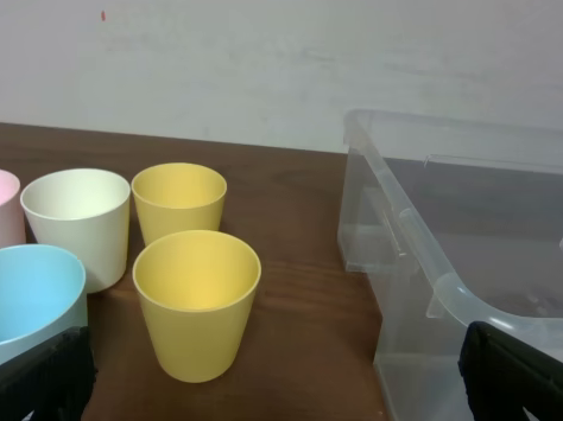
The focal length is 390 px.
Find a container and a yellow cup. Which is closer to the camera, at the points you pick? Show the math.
Container: at (493, 224), depth ≈ 44.6 cm
Yellow cup: at (197, 268), depth ≈ 27.2 cm
Depths: 27.2 < 44.6
Answer: yellow cup
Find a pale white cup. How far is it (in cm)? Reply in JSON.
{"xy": [75, 201], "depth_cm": 32.5}
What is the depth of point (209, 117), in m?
0.582
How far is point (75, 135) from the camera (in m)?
0.570
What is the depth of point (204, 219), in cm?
29.9
